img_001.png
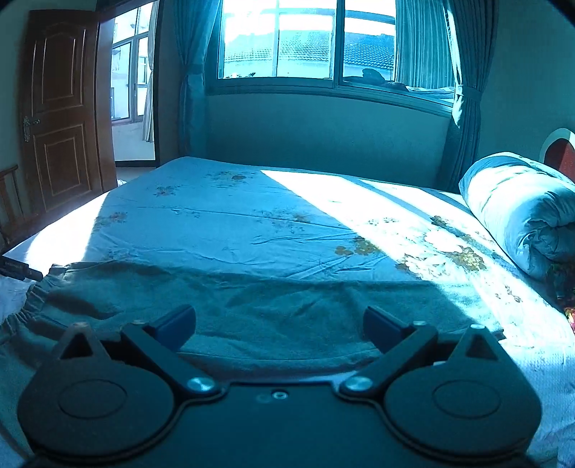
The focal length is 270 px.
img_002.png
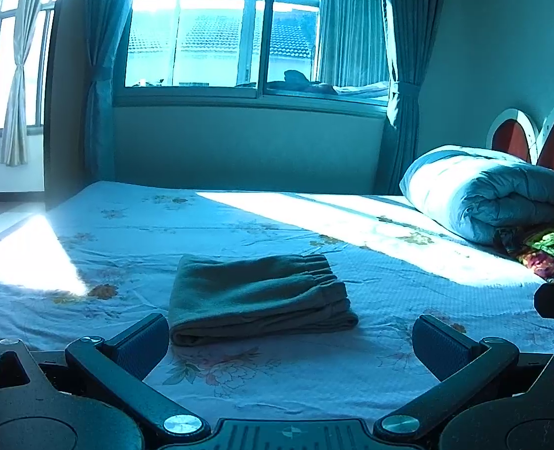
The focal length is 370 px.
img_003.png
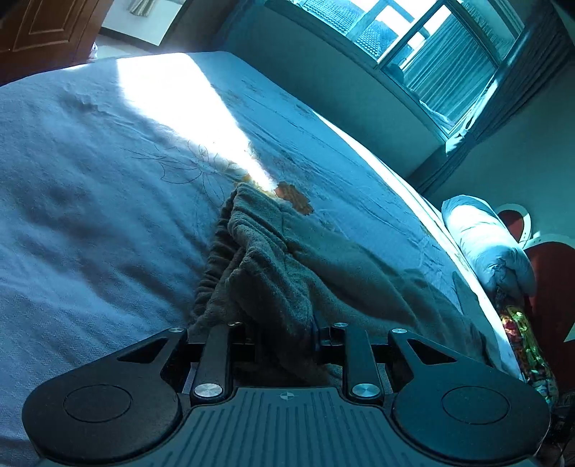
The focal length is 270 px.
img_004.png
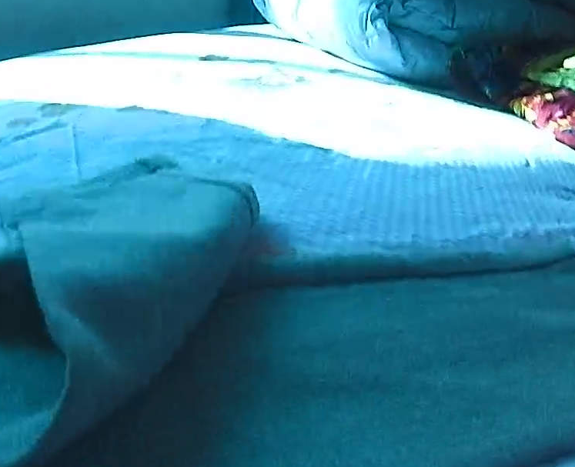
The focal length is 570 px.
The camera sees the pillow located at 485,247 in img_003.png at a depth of 92.9 centimetres.
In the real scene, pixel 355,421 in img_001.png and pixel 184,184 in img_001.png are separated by 100.9 centimetres, point to point.
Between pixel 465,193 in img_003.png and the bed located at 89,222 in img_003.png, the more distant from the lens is pixel 465,193 in img_003.png.
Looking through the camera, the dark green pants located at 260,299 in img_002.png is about 58.6 centimetres away.
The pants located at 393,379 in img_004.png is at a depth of 24.3 centimetres.
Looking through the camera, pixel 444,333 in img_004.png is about 27.3 centimetres away.
